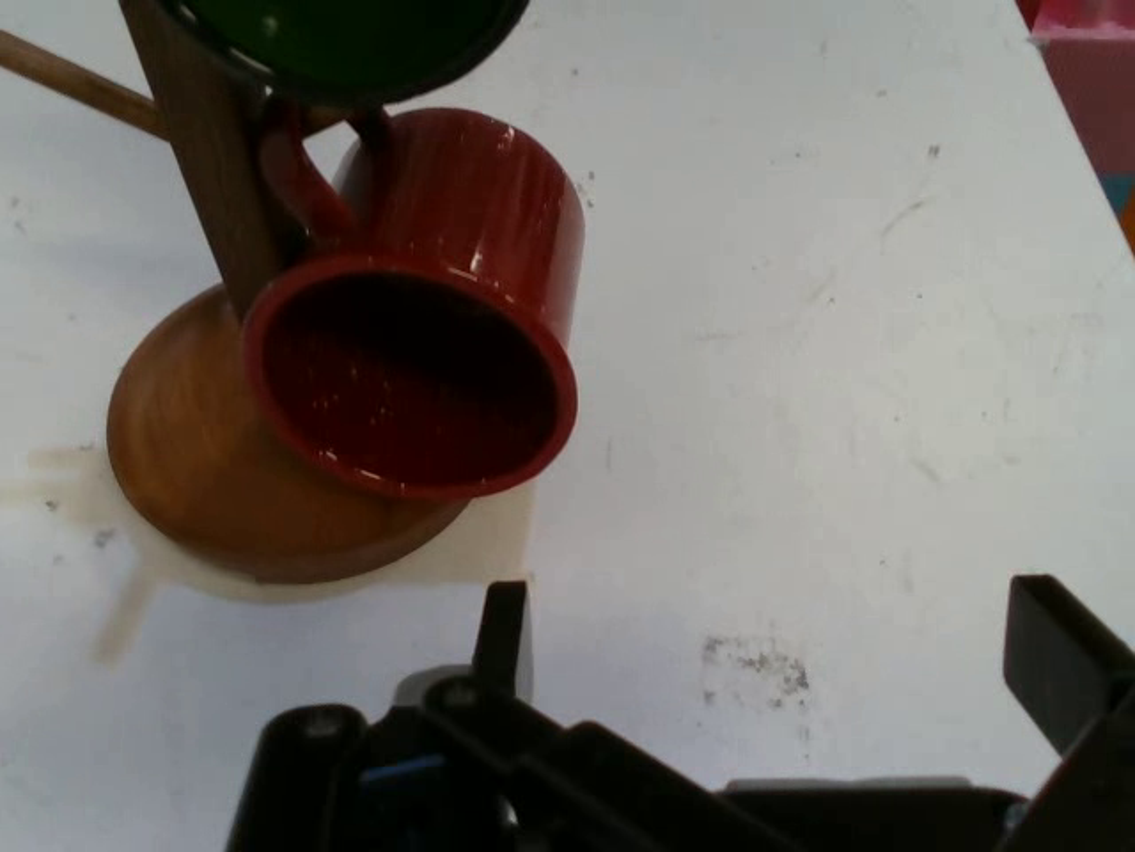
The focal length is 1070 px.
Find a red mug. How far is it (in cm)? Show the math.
Position in the image: (408, 362)
Endpoints: (404, 496), (420, 111)
Size in the image = √((420 - 404)² + (496 - 111)²) = 385 px
Real size ≈ 12.3 cm
Distance from the camera = focal length · real size / size in the image = 1070 · 12.3 / 385 = 34.2 cm
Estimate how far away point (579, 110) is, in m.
0.54
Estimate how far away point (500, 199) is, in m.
0.32
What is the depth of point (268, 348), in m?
0.32
